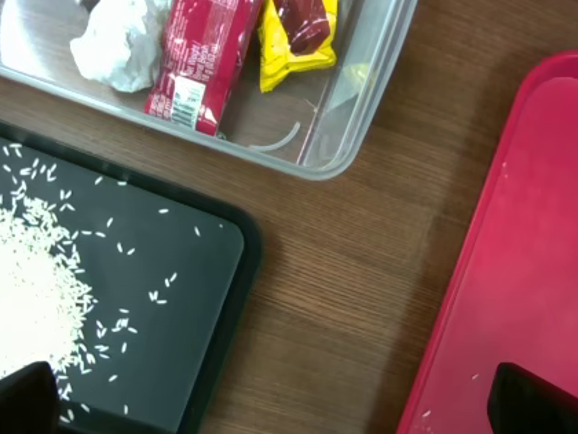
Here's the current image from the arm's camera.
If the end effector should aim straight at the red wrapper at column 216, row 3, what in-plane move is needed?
0.034 m to the left, 0.075 m up

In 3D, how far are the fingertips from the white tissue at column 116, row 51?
0.210 m

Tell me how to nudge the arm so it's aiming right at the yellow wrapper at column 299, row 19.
0.013 m to the right, 0.066 m up

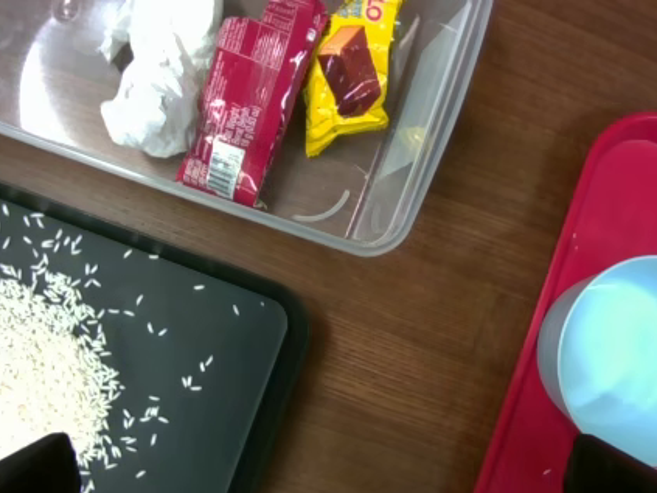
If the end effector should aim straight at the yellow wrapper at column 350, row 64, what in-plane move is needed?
0.013 m to the right, 0.058 m up

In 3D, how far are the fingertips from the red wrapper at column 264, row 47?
0.225 m

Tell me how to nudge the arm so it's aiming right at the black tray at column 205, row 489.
0.071 m to the left, 0.170 m down

